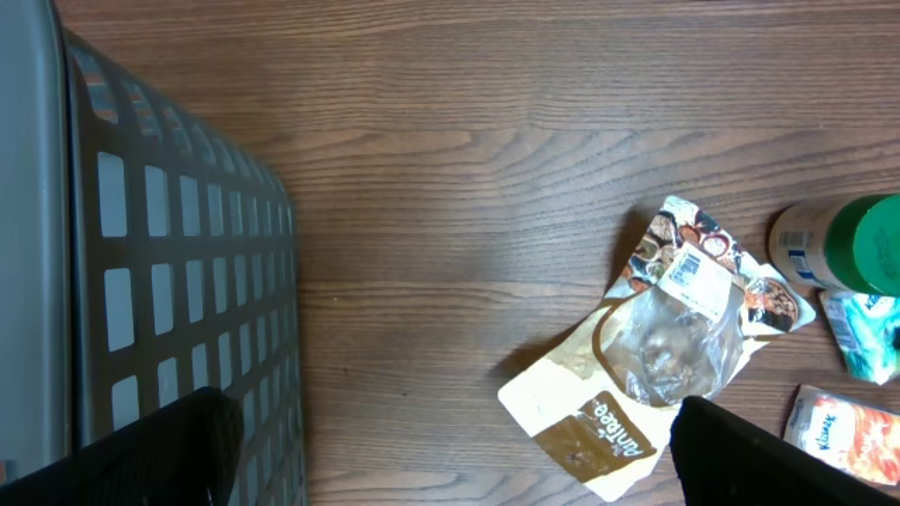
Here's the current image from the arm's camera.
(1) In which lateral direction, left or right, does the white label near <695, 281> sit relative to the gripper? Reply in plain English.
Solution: From the hand's current position, the white label near <695, 281> is to the right.
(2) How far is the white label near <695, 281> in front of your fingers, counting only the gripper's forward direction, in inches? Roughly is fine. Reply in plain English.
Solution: Moving straight along its axis, the tool tip reaches the level of the white label near <695, 281> after 8 in.
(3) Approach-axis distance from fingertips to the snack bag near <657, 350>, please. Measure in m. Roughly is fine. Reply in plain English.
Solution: Only counting the approach direction, the snack bag near <657, 350> is forward of the fingertip plane by 0.20 m.
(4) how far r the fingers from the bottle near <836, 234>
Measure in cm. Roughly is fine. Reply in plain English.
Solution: The bottle near <836, 234> lies roughly 32 cm from the fingertips.
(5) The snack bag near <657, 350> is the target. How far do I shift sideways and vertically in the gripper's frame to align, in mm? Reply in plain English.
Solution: Aligning the claw with the snack bag near <657, 350> in gripper coordinates takes 152 mm right and 140 mm down.
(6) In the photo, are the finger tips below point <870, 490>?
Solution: No.
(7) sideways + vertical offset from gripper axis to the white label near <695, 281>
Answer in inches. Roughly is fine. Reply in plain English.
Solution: To center the white label near <695, 281> on the tool axis, the gripper moves 7 in right and 3 in down.
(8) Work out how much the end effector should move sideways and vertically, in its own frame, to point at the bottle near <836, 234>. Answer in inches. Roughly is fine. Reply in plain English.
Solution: The alignment correction needed for the bottle near <836, 234> in the gripper frame is 10 in right and 2 in down.
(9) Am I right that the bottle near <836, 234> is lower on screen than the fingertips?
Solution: No.
